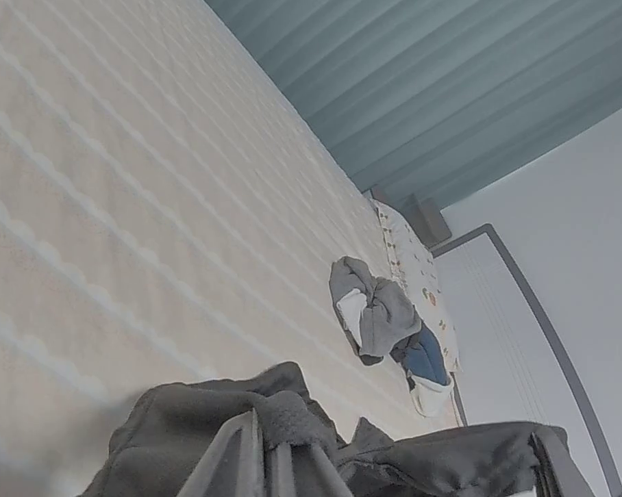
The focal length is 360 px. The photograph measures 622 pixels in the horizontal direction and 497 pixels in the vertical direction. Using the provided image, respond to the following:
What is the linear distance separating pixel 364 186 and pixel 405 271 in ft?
2.571

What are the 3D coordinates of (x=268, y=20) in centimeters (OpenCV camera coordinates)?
(-16.0, -99.0, 136.4)

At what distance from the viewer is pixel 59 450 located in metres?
0.184

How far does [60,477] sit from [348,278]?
2.112 feet

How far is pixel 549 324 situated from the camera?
1.242m

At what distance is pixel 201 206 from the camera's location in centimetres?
47.4

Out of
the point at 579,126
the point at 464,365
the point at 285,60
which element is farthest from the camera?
the point at 579,126

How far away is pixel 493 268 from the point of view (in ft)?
5.117

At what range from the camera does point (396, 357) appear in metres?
0.898

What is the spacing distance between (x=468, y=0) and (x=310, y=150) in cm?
105.0

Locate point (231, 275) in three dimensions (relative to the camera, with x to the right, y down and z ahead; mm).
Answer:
(-105, 36, 460)

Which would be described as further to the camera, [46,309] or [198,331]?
[198,331]

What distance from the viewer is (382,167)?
6.138ft

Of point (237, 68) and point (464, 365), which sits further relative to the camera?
point (464, 365)

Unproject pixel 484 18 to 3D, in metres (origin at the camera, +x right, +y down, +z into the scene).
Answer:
(0.816, -1.024, 1.370)

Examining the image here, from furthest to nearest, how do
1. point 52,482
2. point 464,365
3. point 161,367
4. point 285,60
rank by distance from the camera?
point 285,60 > point 464,365 > point 161,367 > point 52,482

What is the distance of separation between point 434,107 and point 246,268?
1.535 meters

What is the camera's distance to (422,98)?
162.5 centimetres

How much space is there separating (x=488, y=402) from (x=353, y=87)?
4.716ft

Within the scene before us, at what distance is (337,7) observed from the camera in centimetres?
134.2

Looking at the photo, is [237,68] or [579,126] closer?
[237,68]

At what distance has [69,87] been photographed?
337mm

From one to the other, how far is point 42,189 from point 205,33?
822 mm
